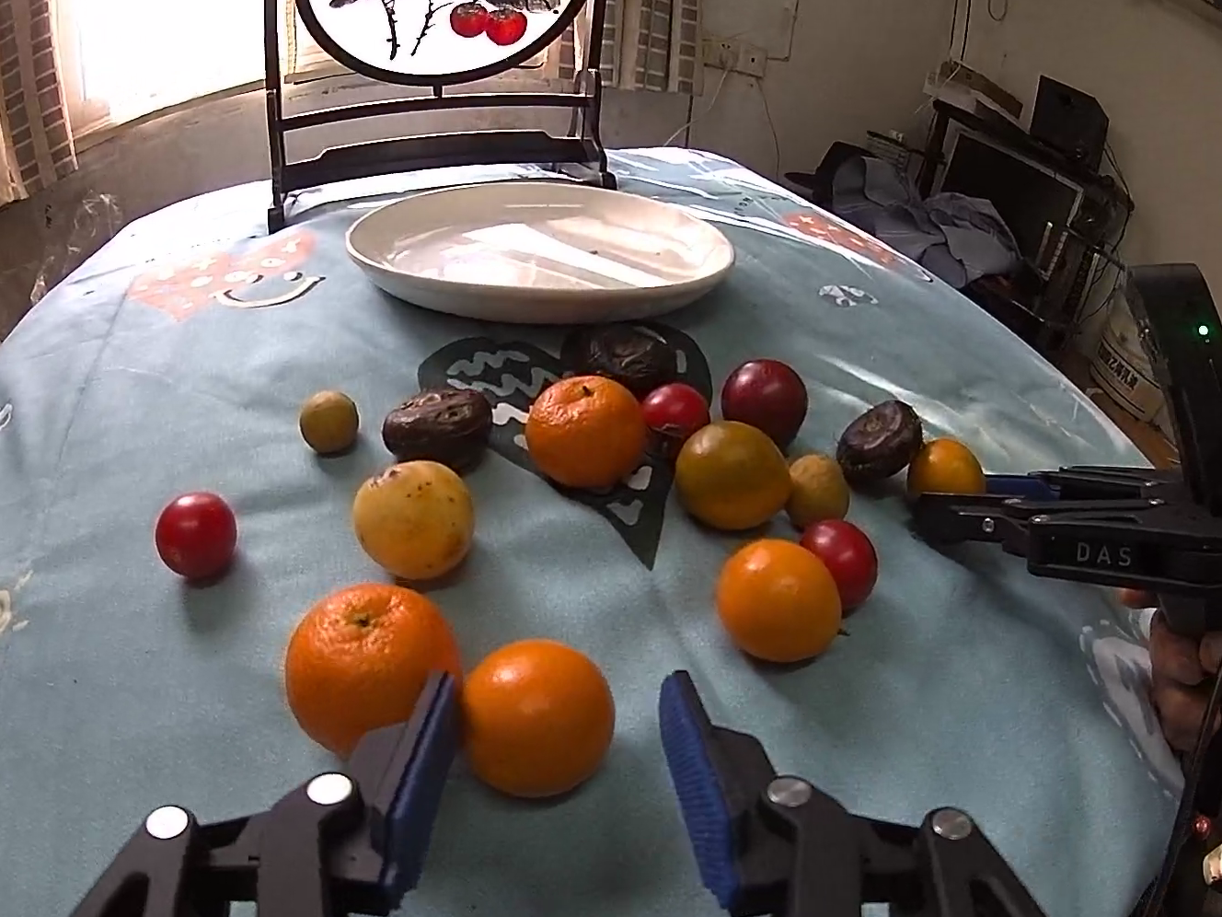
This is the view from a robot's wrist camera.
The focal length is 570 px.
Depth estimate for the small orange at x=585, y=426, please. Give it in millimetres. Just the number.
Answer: 195
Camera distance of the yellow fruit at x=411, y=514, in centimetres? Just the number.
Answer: 16.0
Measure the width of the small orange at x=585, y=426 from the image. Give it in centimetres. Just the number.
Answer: 4.4
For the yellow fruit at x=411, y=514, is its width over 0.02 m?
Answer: Yes
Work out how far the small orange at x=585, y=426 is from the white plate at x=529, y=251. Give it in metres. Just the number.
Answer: 0.238
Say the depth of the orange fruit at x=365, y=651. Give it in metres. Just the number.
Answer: 0.117
